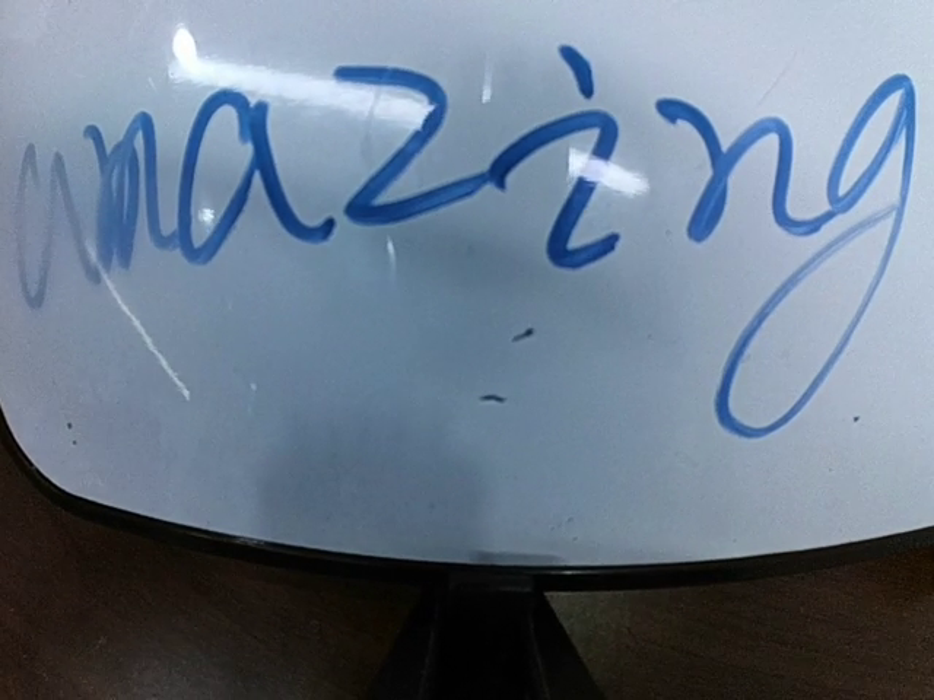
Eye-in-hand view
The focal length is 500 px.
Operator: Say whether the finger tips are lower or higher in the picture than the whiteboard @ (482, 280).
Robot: lower
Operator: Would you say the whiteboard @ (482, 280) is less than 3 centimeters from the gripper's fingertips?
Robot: no
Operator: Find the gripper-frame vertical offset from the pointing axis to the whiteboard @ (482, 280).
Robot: up 6.3 centimeters
